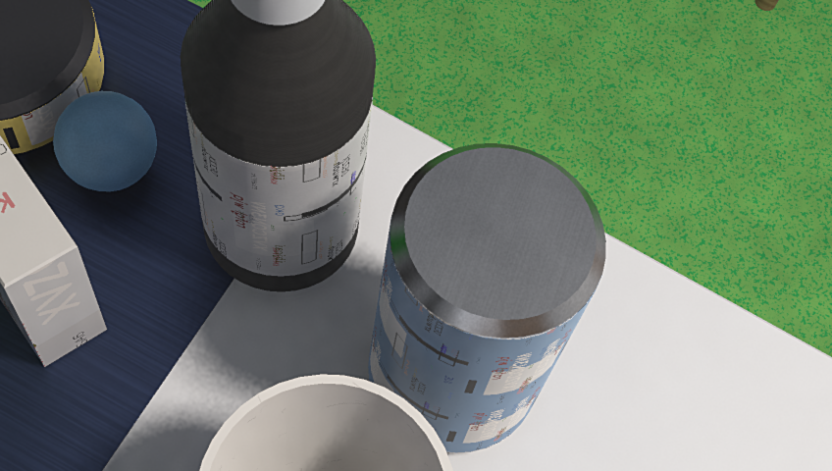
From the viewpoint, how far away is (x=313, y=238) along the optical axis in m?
0.439

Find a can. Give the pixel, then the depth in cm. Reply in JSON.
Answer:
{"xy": [483, 287], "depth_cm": 34.8}

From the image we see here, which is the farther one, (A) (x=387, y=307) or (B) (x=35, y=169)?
(B) (x=35, y=169)

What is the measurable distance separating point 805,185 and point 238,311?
1119mm

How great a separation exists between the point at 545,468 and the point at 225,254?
0.482 feet

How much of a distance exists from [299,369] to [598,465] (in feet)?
0.394

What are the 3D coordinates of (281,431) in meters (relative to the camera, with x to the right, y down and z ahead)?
(-0.044, 0.064, 0.392)

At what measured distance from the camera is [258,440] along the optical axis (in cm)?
38.6

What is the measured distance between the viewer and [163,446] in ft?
1.450

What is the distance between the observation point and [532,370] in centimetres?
38.0

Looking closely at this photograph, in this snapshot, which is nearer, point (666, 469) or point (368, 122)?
point (368, 122)

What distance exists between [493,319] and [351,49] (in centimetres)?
9.7

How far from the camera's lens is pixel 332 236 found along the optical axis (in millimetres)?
447

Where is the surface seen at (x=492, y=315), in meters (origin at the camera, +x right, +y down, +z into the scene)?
(0.022, 0.023, 0.344)

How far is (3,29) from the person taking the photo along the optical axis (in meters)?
0.476

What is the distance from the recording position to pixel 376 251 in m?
0.487

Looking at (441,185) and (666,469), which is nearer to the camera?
(441,185)

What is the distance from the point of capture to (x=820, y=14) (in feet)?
5.151
